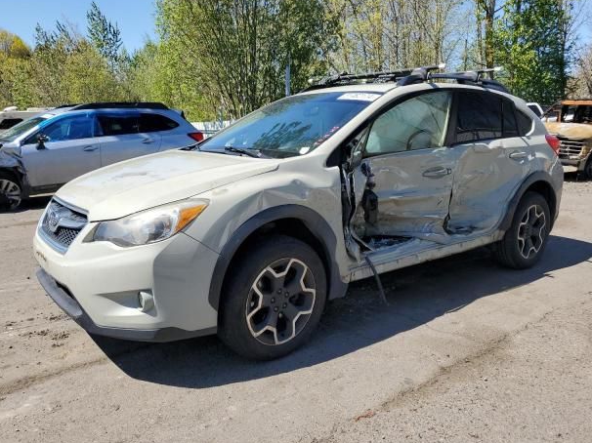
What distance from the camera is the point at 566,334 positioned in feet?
12.6

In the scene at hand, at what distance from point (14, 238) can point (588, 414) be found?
22.2ft

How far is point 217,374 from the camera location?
3214 millimetres

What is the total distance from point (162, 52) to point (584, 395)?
23.4 m

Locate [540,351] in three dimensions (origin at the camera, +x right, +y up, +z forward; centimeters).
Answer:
(164, -87, 354)

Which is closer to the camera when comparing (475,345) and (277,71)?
(475,345)

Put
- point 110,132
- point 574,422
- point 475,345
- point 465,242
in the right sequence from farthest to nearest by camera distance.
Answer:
1. point 110,132
2. point 465,242
3. point 475,345
4. point 574,422

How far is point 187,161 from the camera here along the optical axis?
380 cm

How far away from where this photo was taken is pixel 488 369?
3287 millimetres

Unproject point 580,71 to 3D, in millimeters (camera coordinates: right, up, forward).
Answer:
(12359, 6508, 22949)

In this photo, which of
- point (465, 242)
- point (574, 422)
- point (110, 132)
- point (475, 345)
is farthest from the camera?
point (110, 132)

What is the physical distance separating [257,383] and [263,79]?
19.1 m

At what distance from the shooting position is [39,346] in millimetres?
3631

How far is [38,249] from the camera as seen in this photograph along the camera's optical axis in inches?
138

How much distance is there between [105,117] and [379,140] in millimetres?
7207

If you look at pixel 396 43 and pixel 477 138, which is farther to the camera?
pixel 396 43

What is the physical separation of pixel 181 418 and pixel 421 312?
2162mm

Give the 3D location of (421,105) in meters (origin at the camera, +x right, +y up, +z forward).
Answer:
(1.04, 0.96, 4.39)

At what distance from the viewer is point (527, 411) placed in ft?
9.34

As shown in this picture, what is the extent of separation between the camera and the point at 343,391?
9.89 feet

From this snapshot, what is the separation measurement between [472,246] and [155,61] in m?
31.2

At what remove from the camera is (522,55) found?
17363mm

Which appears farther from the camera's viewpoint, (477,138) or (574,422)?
(477,138)
